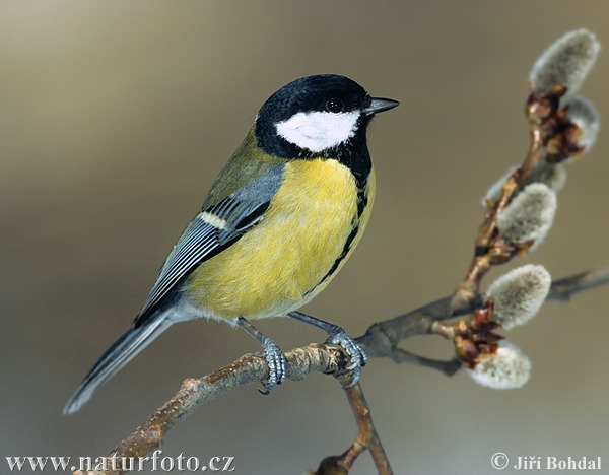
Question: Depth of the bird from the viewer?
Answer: Roughly 359mm.

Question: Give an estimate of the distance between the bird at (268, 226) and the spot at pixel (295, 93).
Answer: Roughly 41mm.

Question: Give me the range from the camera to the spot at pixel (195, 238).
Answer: Roughly 371mm.

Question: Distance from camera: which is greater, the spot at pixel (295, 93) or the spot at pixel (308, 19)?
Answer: The spot at pixel (308, 19).

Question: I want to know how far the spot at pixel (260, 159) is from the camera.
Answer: Roughly 365mm.

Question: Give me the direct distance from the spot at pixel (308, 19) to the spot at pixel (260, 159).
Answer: Roughly 137mm.

